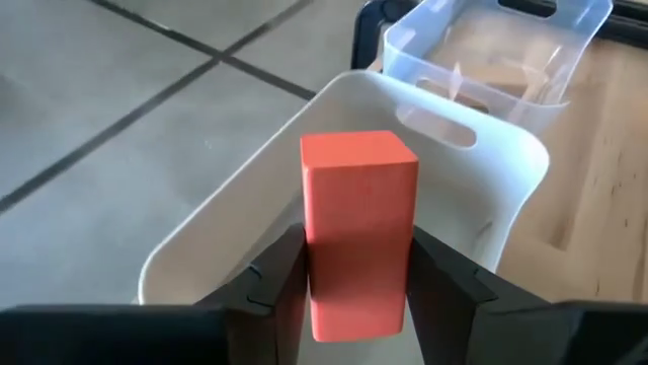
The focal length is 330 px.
(1) Tell the distance of the fingers tips to the red block at x=359, y=228. Tell me briefly.
Solution: approx 2.2 cm
